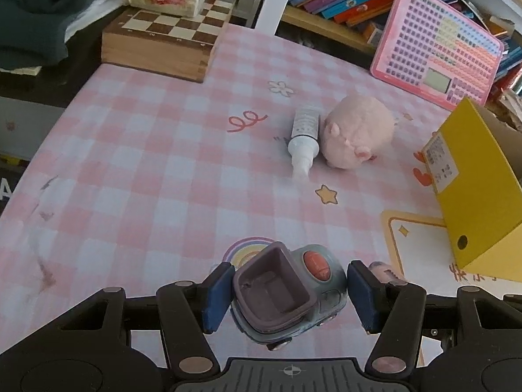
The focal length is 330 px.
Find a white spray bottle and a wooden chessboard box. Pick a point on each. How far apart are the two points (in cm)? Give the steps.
White spray bottle: pixel (303, 138), depth ≈ 34.9 cm
Wooden chessboard box: pixel (164, 36), depth ≈ 35.4 cm
Gap across the image ≈ 21.6 cm
Depth gap = 35.4 - 34.9 = 0.5 cm
Total distance = √(gap across the image² + depth gap²) = √(21.6² + 0.5²) = 21.6 cm
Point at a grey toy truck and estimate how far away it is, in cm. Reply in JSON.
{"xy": [288, 292], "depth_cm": 13.5}
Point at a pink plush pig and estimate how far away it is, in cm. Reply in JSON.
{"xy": [357, 138], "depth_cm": 34.5}
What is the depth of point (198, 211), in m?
0.279
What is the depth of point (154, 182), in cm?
27.9
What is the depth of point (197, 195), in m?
0.289
